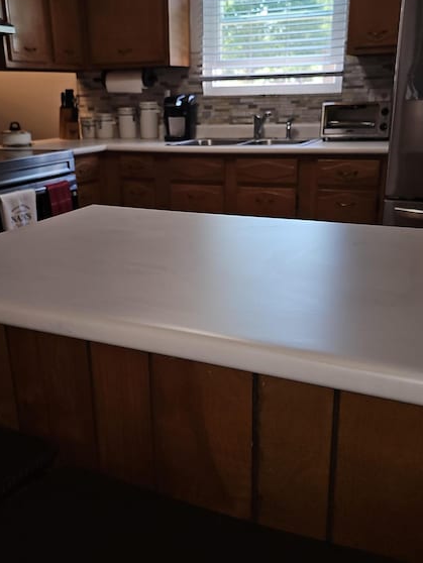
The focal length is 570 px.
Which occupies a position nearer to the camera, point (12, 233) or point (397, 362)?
point (397, 362)

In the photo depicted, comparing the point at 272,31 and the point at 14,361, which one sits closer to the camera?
the point at 14,361

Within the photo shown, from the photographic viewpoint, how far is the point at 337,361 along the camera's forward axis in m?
0.64

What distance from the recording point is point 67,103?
157 inches

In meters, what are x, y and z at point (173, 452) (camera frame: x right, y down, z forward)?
(-0.06, 0.26, 0.86)

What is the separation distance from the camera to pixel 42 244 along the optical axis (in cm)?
115

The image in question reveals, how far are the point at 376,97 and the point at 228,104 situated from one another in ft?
3.20

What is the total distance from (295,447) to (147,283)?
13.1 inches

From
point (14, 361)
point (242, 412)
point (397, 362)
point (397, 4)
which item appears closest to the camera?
point (397, 362)

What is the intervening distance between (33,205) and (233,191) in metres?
1.15

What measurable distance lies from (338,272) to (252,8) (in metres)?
3.38

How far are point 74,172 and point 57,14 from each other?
1.11m

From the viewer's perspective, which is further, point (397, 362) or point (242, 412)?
point (242, 412)

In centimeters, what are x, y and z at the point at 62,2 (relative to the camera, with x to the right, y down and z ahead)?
(-96, -178, 368)

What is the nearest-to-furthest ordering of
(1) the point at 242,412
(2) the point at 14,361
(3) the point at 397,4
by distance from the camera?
(1) the point at 242,412 → (2) the point at 14,361 → (3) the point at 397,4

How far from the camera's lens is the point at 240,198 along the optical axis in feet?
11.1

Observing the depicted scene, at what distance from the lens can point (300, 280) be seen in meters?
0.90

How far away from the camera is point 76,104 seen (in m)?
4.06

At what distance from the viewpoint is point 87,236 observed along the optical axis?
3.99 feet

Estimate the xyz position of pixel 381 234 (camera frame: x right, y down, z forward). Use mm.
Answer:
(356, -98, 1224)

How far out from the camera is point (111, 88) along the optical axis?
4021 millimetres

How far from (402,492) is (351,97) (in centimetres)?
333

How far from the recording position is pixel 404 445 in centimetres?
70
